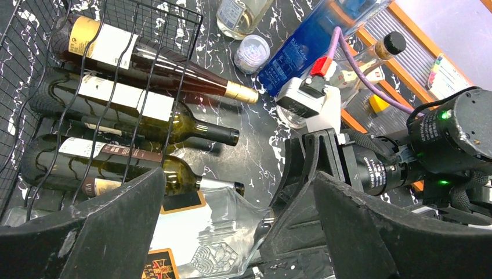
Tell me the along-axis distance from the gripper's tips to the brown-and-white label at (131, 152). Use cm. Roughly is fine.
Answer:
11 cm forward.
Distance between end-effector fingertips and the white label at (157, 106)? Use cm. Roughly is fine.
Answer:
25 cm away.
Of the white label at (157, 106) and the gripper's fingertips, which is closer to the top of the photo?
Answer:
The white label at (157, 106) is closer to the top edge than the gripper's fingertips.
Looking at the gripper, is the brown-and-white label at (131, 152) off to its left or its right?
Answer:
I'm going with left.
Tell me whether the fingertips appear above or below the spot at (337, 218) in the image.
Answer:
In the image, the fingertips are above the spot at (337, 218).
